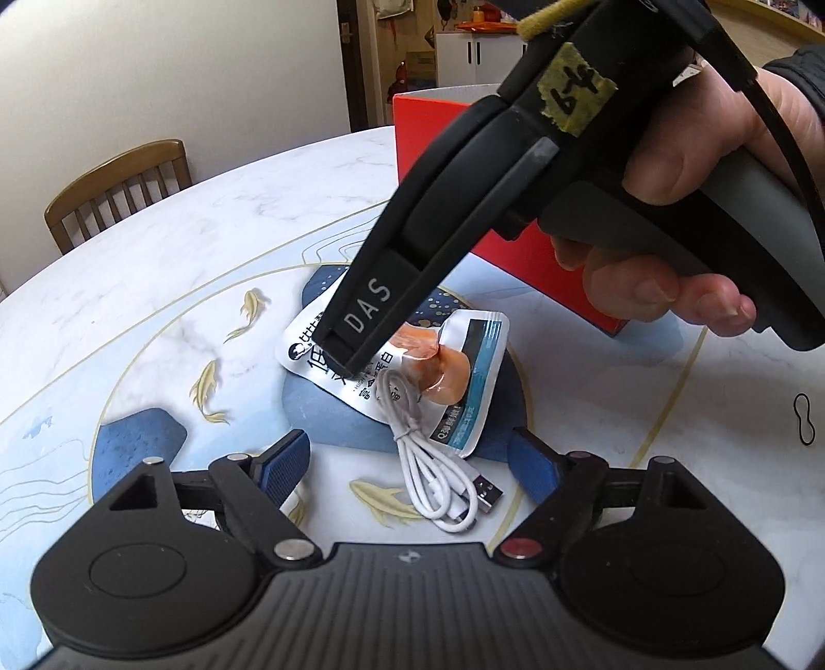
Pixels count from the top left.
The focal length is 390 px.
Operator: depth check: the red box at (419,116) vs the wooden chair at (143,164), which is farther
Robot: wooden chair
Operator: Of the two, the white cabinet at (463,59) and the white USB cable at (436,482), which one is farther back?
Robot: white cabinet
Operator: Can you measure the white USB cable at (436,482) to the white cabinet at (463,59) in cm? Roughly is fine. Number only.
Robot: 257
